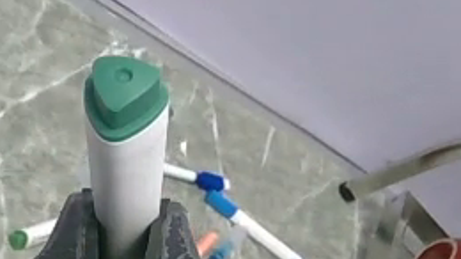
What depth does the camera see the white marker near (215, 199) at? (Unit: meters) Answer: 0.613 m.
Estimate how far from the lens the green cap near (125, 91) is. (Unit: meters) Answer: 0.101 m.
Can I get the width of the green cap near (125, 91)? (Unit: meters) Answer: 0.012 m.
